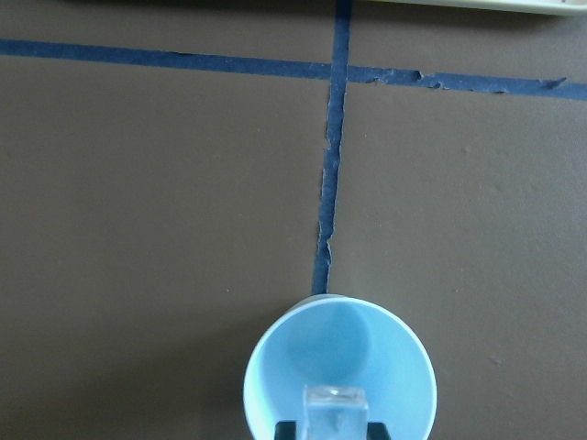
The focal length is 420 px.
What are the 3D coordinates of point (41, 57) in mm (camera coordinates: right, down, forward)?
(-156, -99, 260)

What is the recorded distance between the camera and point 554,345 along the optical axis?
0.813ft

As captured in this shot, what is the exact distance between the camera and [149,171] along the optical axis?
25.6 cm

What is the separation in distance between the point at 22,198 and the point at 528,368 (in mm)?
319

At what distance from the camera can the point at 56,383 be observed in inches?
9.96

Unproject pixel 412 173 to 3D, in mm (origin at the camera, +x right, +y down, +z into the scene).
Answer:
(70, -27, 253)

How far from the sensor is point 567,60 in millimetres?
253

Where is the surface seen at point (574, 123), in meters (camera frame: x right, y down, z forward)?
(0.167, -0.057, 0.252)

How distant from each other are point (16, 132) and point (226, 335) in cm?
17.8

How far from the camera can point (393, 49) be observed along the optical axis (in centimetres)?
25.5

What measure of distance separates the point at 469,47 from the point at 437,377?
0.648ft

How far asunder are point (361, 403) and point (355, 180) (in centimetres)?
13.3

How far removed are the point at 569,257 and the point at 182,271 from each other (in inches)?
9.03

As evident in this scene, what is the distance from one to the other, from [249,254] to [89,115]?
13.0 centimetres

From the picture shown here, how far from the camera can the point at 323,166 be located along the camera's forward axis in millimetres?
254

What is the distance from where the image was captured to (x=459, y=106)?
0.253 m

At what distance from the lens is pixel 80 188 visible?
25.7 centimetres

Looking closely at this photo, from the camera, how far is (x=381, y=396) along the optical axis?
211mm
